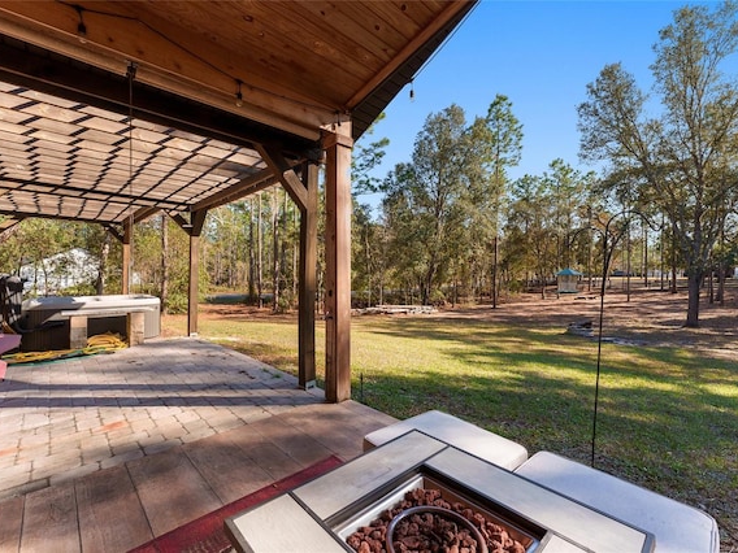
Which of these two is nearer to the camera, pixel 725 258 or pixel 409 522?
pixel 409 522

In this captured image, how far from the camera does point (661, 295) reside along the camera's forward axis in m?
20.3

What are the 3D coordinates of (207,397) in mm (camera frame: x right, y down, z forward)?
(-1562, 1177, 3289)

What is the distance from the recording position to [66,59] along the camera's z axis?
7.78 feet

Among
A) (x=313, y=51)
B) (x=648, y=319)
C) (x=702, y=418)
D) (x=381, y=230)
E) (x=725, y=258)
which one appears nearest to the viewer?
(x=313, y=51)

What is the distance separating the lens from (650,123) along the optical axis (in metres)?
10.9

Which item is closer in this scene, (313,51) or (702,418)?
(313,51)

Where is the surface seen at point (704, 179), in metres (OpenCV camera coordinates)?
(10.54, -3.03, 10.27)

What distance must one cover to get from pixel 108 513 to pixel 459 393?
338 cm

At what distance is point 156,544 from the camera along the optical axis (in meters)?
1.46

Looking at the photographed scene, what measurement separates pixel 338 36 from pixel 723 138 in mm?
13603

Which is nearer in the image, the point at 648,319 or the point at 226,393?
the point at 226,393

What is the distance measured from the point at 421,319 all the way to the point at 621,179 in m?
8.56

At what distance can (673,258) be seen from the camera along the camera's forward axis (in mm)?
17283

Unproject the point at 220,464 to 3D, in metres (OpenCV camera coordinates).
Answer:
(-0.92, 1.17, 2.11)

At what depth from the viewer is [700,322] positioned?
11.4 m

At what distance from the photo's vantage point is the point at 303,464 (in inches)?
82.1

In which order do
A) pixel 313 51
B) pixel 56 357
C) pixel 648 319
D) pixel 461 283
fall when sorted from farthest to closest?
pixel 461 283, pixel 648 319, pixel 56 357, pixel 313 51

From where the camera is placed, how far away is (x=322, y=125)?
116 inches

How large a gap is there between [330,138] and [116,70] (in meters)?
1.51

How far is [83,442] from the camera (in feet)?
7.98

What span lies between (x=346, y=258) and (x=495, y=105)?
655 inches

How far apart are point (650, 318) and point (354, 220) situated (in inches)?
514
